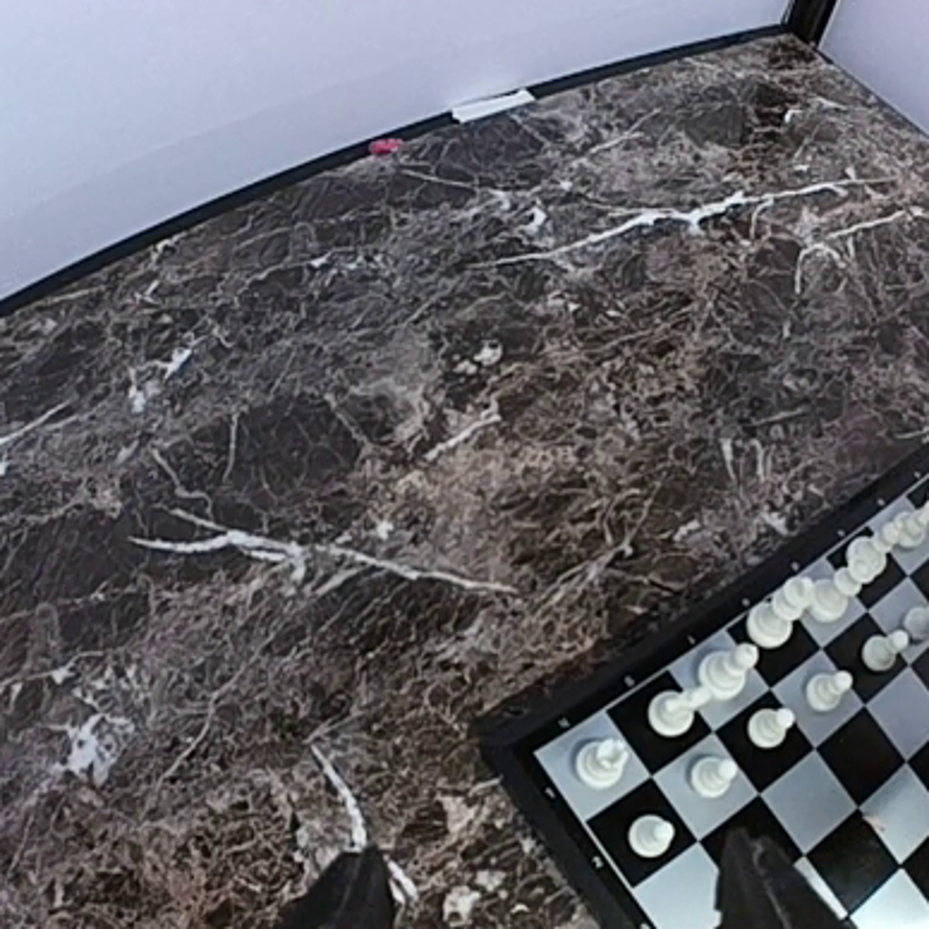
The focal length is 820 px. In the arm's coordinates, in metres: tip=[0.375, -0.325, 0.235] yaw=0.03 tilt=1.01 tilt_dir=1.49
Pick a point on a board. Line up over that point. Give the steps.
Board: at (875, 786)
Where the gripper would land: (458, 915)
Offset right in the picture: about 0.168 m
Offset up in the picture: about 0.042 m
Picture right, in the arm's axes = (cos(yaw), sin(yaw)) = (cos(0.03), sin(0.03)) = (1.000, 0.030)
Picture up, in the arm's axes = (-sin(yaw), cos(yaw)) = (-0.030, 1.000)
Move = offset right * picture right + offset up * picture up = 0.168 * (1.000, 0.030) + 0.042 * (-0.030, 1.000) = (0.167, 0.047) m
Goal = tip + move = (0.375, -0.325) + (0.167, 0.047) = (0.542, -0.278) m
Distance to move = sqrt(0.167^2 + 0.047^2) = 0.173 m
Lined up before the move (within 0.02 m)? 0.173 >= 0.02, so no
